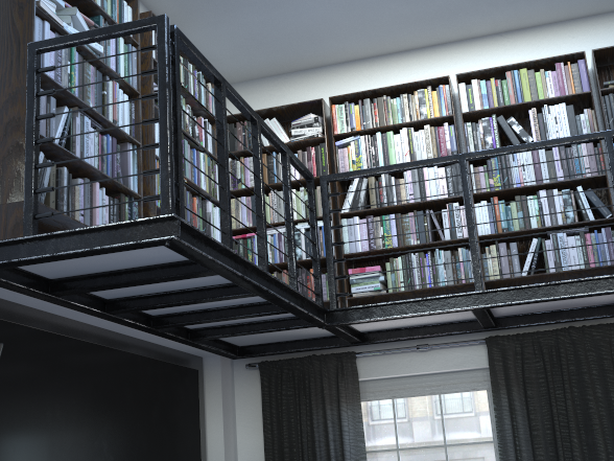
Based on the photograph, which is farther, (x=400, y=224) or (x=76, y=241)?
(x=400, y=224)

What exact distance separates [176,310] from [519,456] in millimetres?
2325

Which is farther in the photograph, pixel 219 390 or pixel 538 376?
pixel 219 390

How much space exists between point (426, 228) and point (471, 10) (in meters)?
1.51

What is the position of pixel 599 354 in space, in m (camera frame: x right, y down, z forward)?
(1.81, 0.77, 5.78)

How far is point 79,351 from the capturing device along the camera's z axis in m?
4.72

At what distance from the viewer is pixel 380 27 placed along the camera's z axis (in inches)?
250

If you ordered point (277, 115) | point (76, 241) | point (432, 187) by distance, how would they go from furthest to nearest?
point (277, 115), point (432, 187), point (76, 241)

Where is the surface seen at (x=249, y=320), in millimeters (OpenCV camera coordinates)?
(-344, 531, 5523)

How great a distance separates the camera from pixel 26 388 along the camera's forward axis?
421 centimetres

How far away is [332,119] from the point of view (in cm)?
649

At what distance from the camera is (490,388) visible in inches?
242

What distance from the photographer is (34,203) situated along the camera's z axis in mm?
3588

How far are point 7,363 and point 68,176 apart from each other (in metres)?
0.86

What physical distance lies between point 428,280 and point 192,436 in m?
1.81

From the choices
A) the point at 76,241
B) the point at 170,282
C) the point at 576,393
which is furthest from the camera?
the point at 576,393

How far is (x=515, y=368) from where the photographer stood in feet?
19.4

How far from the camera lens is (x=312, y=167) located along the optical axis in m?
6.45

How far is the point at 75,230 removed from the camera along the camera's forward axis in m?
3.47

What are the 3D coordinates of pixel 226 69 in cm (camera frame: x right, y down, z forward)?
(-60, -120, 682)

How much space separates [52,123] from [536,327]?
3.48 m

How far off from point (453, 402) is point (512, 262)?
1037 millimetres

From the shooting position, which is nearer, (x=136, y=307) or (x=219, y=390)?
(x=136, y=307)
